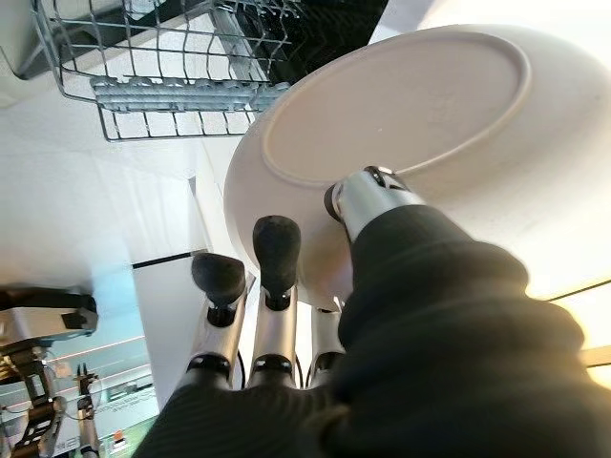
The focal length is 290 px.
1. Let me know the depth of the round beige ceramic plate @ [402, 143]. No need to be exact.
~5 in.
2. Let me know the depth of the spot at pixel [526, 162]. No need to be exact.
~4 in.
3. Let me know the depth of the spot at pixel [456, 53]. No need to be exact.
~6 in.
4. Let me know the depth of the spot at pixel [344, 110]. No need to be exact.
~6 in.
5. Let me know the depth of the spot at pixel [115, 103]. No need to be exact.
~14 in.
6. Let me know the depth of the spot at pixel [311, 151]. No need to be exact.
~6 in.
